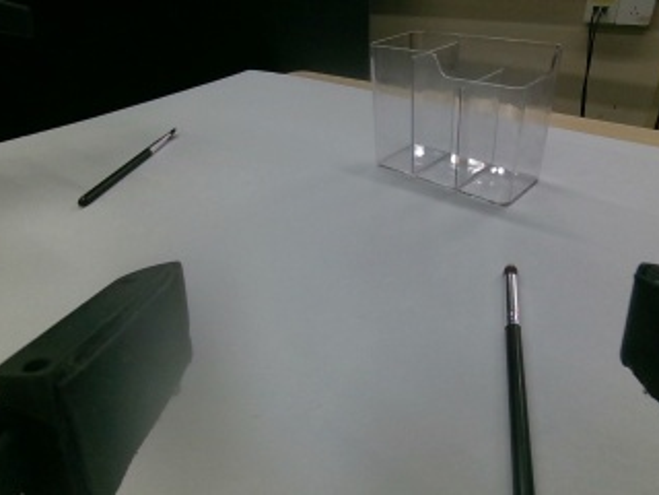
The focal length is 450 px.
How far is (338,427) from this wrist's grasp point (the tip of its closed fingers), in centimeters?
10.5

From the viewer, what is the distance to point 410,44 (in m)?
0.358

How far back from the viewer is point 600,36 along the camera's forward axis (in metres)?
1.246

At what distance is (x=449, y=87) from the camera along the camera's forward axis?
0.299 meters

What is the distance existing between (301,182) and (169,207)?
0.107 metres

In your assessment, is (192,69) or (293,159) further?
(192,69)

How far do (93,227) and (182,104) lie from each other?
306mm

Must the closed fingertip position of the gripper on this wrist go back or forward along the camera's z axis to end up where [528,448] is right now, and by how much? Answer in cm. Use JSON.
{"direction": "forward", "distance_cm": 5.4}

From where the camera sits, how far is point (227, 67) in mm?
1147

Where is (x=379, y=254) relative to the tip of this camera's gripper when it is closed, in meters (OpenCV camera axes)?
(0.015, -0.002, 0.172)

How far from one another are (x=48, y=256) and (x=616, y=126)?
544mm

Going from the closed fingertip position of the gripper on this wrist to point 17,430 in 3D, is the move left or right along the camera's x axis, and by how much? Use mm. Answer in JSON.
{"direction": "left", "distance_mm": 56}

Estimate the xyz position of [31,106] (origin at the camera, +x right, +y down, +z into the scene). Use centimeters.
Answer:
(-55.8, -26.7, 88.3)

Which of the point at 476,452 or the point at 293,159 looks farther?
the point at 293,159

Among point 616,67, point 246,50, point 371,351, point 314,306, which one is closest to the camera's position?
point 371,351

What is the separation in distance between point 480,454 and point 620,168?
0.946ft

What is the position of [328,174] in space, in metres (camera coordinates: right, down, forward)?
(0.000, -0.063, 0.385)

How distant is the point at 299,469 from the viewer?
0.176 meters

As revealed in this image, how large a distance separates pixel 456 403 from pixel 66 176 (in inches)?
16.21

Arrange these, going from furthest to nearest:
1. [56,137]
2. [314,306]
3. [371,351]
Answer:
1. [56,137]
2. [314,306]
3. [371,351]

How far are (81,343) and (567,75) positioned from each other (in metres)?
1.614

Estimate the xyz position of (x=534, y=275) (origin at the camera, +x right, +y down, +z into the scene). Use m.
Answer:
(0.119, 0.016, 0.251)

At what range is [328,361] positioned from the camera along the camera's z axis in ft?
0.714

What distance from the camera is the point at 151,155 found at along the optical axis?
1.505 ft

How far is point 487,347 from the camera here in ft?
0.696

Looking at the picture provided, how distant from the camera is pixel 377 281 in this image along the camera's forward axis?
10.33 inches

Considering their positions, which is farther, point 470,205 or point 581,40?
point 581,40
